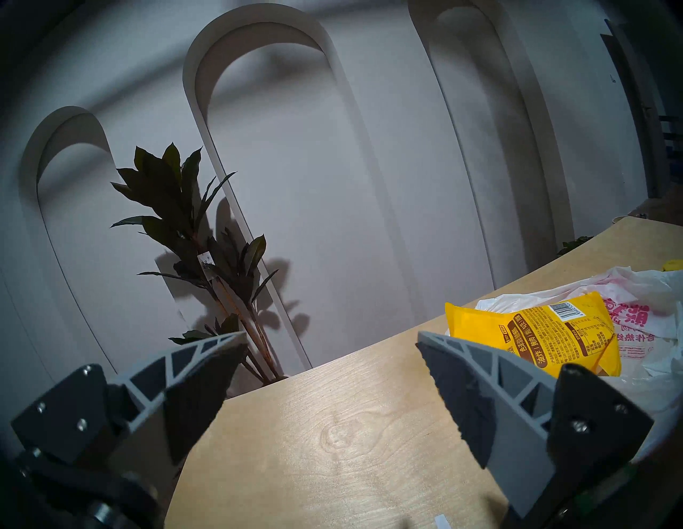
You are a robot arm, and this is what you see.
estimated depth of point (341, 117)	4.8 ft.
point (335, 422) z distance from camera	1.2 ft.
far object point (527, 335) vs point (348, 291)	Point (348, 291).
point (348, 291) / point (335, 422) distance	4.2 ft.
